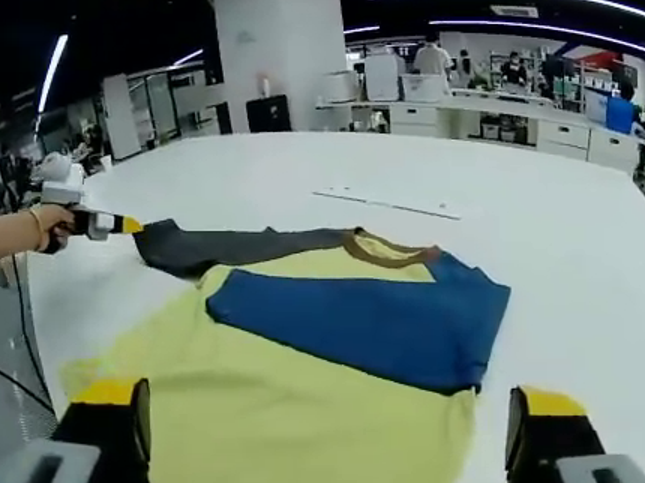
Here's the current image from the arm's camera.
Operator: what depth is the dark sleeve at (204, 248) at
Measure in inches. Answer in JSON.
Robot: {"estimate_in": 18.5}
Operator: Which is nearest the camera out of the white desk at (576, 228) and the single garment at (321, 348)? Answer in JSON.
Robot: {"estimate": "single garment"}
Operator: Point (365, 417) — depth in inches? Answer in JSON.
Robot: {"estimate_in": 8.4}
